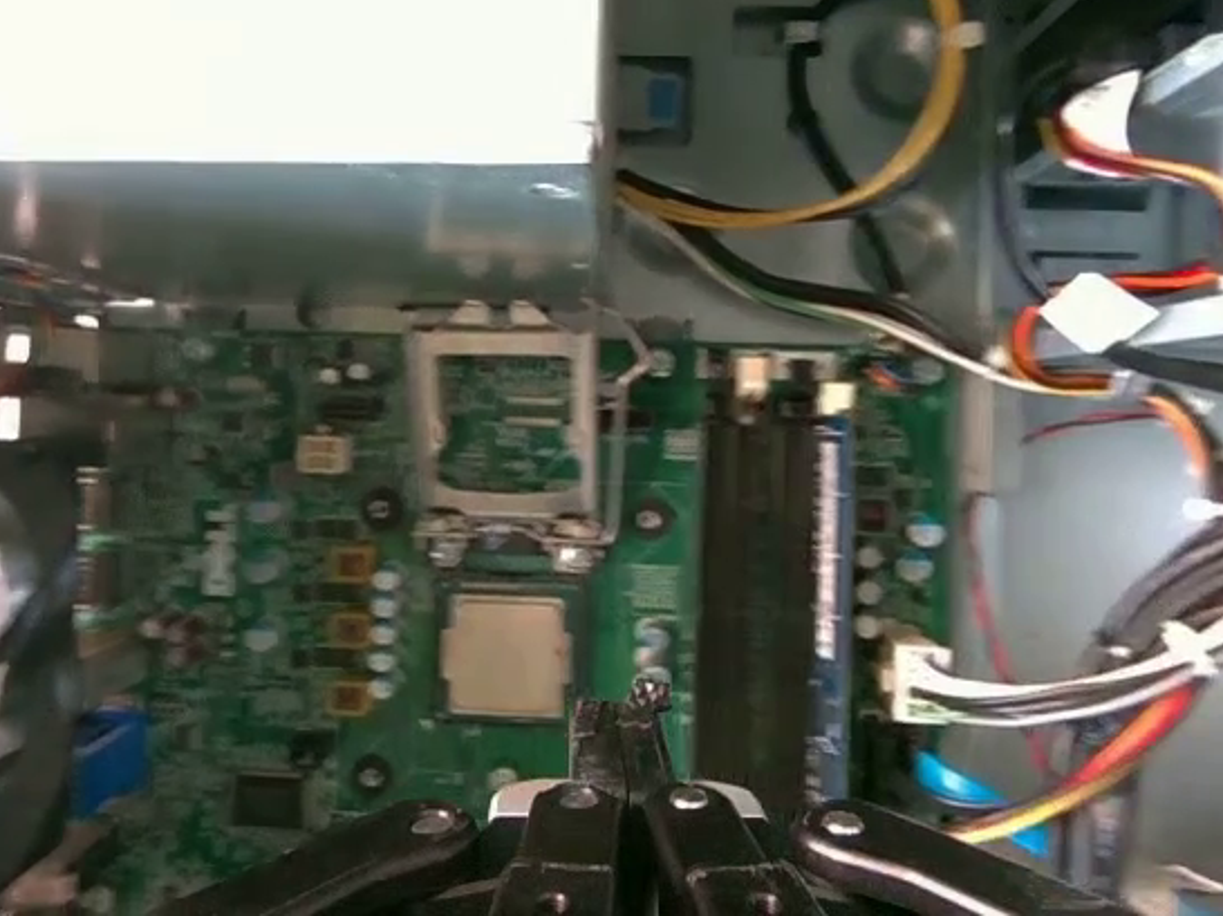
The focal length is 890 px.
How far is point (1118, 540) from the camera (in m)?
0.25
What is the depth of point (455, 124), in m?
0.11
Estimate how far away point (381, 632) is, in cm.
24.0
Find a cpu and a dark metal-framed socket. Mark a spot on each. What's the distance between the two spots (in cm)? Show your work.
Cpu: at (509, 650), depth: about 24.0 cm
Dark metal-framed socket: at (505, 428), depth: about 24.9 cm
Gap in the image plane: about 6.0 cm
Depth gap = 24.9 - 24.0 = 0.9 cm
Total distance = sqrt(gap in the image plane^2 + depth gap^2) = sqrt(6.0^2 + 0.9^2) = 6.1 cm
